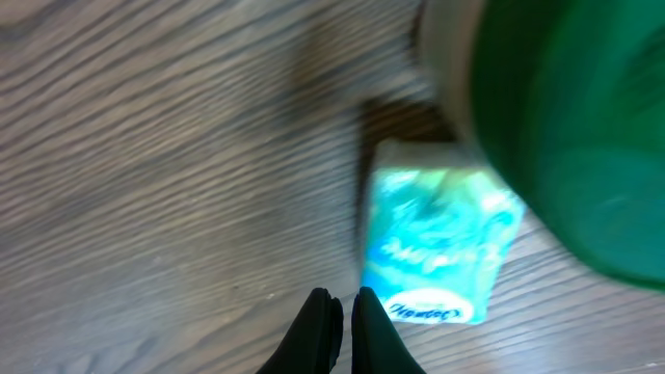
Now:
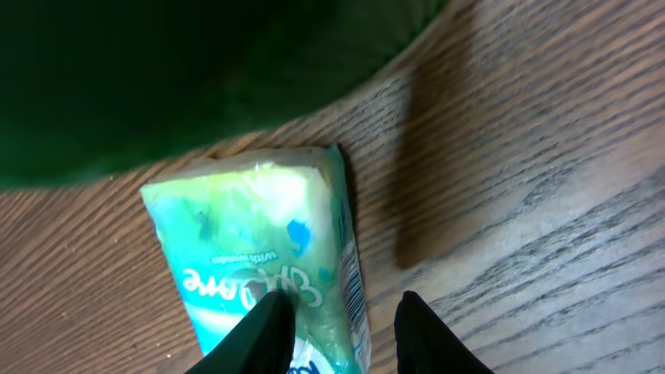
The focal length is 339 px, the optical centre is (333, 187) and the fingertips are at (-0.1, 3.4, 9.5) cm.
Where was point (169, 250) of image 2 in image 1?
[382, 221]
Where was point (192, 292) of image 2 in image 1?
[386, 255]
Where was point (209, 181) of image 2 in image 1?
[441, 173]
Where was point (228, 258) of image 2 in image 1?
[435, 233]
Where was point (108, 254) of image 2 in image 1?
[236, 208]
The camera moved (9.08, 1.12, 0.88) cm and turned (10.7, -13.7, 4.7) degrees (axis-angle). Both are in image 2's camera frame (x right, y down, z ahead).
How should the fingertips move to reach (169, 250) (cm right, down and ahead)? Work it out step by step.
In image 1: (382, 221)
Lens distortion: small
Without the rotation = (382, 221) rotated by (-10.7, 13.7, -4.7) degrees = (479, 284)
Parallax in x = 479 - 169 = 310 px
Pixels from centre = 479 - 333 = 146 px
Depth = (focal length * move right - pixels from centre * move ahead) / parallax = (339 * 9.08 - 146 * 0.88) / 310 = (3078.12 - 128.48) / 310 = 2949.64 / 310 = 9.5 cm
Right of the camera = (x - centre x) * depth / focal length = (169 - 333) * 9.5 / 339 = -4.6 cm
Down from the camera = (y - centre y) * depth / focal length = (250 - 187) * 9.5 / 339 = 1.8 cm
From the fingertips = (right, down, depth) - fingertips = (-4.6, 1.8, 9.5) - (-0.1, 3.4, 9.5) = (-4.5, -1.6, 0.0) cm
If I closed now, would that point be between the fingertips? maybe
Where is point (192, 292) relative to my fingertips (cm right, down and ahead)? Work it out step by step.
In image 1: (386, 255)
Lens distortion: small
Without the rotation = (386, 255) rotated by (-10.7, 13.7, -4.7) degrees = (489, 324)
Parallax in x = 489 - 192 = 297 px
Pixels from centre = 489 - 333 = 156 px
Depth = (focal length * move right - pixels from centre * move ahead) / parallax = (339 * 9.08 - 156 * 0.88) / 297 = (3078.12 - 137.28) / 297 = 2940.84 / 297 = 9.9 cm
Right of the camera = (x - centre x) * depth / focal length = (192 - 333) * 9.9 / 339 = -4.1 cm
Down from the camera = (y - centre y) * depth / focal length = (292 - 187) * 9.9 / 339 = 3.1 cm
From the fingertips = (right, down, depth) - fingertips = (-4.1, 3.1, 9.9) - (-0.1, 3.4, 9.5) = (-4.0, -0.3, 0.4) cm
If I closed now, would that point be between the fingertips? maybe
